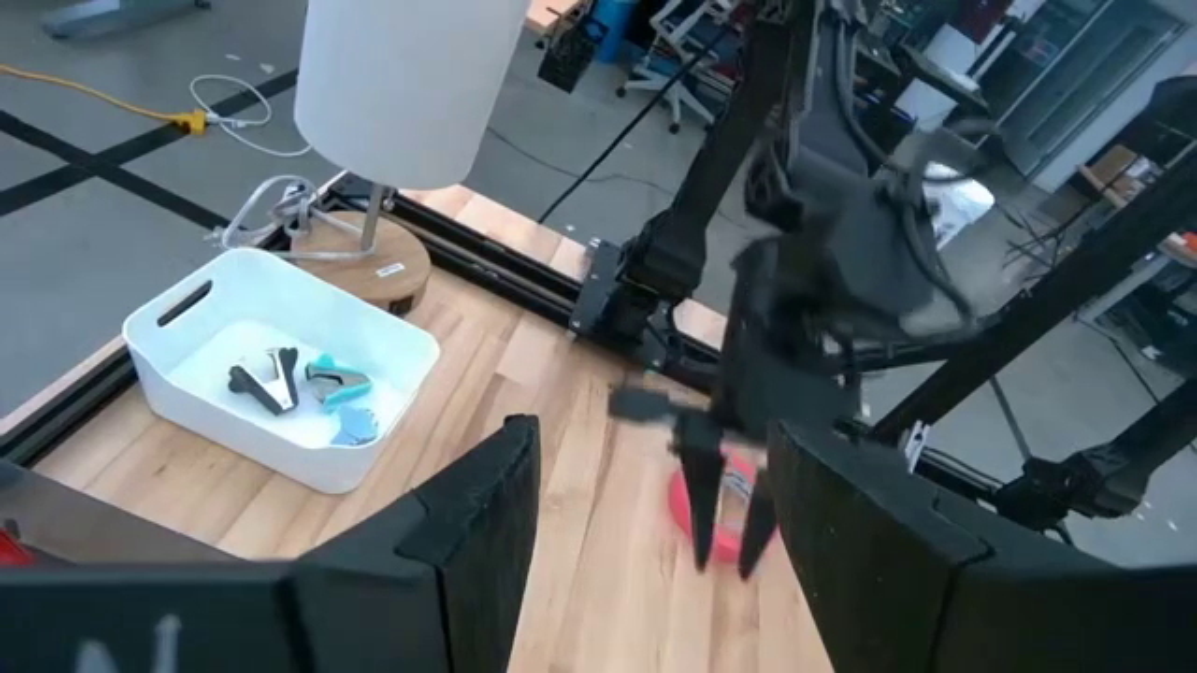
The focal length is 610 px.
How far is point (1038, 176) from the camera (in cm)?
514.6
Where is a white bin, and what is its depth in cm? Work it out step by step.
Location: (251, 305)
Edge pixels: (228, 445), (312, 277)
Size in the image = sqrt((312 - 228)^2 + (445 - 277)^2) = 188 px
Actual size: about 15.2 cm
Distance = focal length * actual size / size in the image = 610 * 15.2 / 188 = 49.3 cm
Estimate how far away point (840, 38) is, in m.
0.45
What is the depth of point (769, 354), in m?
0.34
